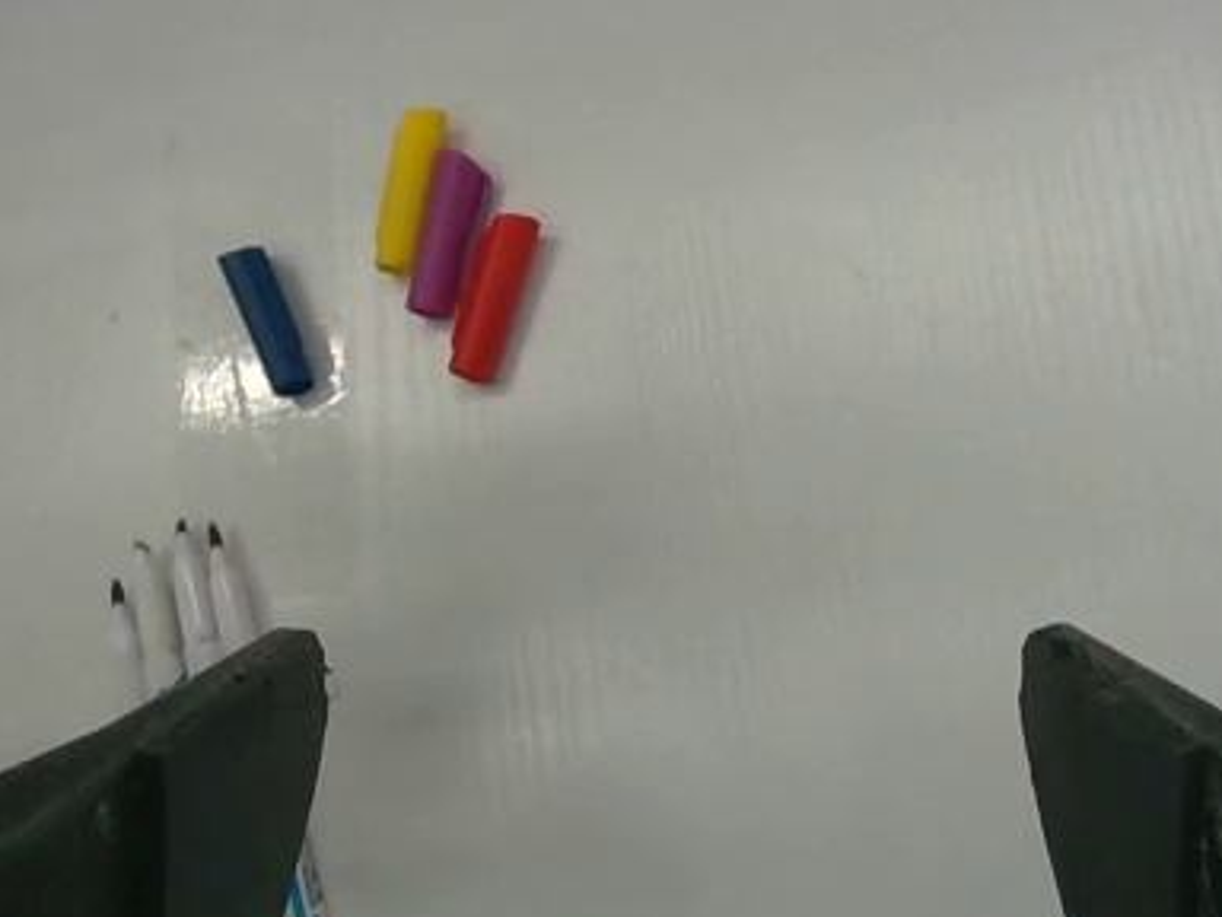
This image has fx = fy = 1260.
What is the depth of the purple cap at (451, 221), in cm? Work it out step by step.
Actual size ~ 4.1 cm
Endpoints: (432, 318), (465, 156)
Apparent size = sqrt((465 - 432)**2 + (318 - 156)**2) = 165 px
Distance = focal length * actual size / apparent size = 1260 * 4.1 / 165 = 31.3 cm
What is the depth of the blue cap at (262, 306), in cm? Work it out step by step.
Actual size ~ 4.1 cm
Endpoints: (238, 248), (298, 392)
Apparent size = sqrt((298 - 238)**2 + (392 - 248)**2) = 156 px
Distance = focal length * actual size / apparent size = 1260 * 4.1 / 156 = 33.1 cm
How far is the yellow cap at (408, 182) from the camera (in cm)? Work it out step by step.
Actual size ~ 4.3 cm
Endpoints: (387, 272), (427, 108)
Apparent size = sqrt((427 - 387)**2 + (272 - 108)**2) = 169 px
Distance = focal length * actual size / apparent size = 1260 * 4.3 / 169 = 32.1 cm
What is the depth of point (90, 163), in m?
0.343
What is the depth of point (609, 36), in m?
0.316
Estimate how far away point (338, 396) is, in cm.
31.8
